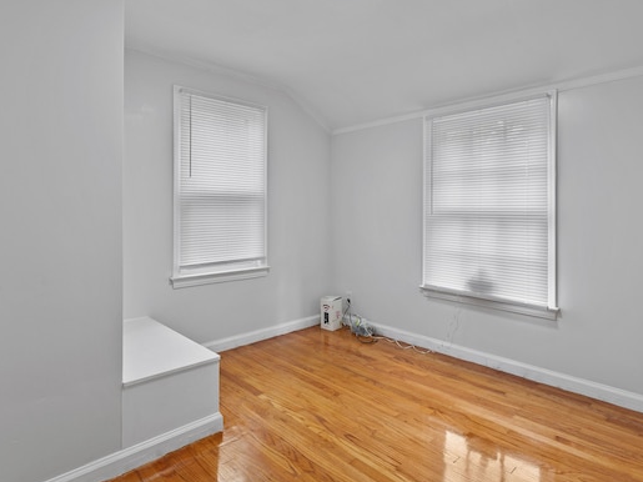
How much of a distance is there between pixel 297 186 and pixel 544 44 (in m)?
2.56

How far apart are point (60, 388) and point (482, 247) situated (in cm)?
304

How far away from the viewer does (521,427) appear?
7.75 ft

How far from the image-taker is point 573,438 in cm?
223

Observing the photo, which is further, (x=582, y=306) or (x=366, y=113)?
(x=366, y=113)

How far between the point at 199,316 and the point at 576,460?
2891mm

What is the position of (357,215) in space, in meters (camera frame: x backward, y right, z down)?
(-4.31, 0.40, -0.29)

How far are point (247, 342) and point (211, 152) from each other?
72.3 inches

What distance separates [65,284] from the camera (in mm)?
1828

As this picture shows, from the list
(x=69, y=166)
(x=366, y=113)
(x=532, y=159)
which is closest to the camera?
(x=69, y=166)

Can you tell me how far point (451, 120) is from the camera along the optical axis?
136 inches

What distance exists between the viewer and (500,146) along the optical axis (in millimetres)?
3168

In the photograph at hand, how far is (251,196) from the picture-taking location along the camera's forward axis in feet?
12.6

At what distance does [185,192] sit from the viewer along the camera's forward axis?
340cm

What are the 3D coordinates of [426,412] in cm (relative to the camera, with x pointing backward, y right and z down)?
(-256, 69, 112)

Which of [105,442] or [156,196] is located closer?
[105,442]

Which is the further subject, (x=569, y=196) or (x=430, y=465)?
(x=569, y=196)

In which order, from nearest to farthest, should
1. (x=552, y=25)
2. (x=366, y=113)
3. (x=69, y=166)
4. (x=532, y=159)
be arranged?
(x=69, y=166) → (x=552, y=25) → (x=532, y=159) → (x=366, y=113)

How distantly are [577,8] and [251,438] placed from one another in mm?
3153

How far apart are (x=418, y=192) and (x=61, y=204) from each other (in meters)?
2.90

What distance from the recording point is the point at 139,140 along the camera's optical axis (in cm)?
315

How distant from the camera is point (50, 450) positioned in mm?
1814

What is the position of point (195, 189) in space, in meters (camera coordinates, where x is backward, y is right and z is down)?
(-3.46, -1.10, -0.46)
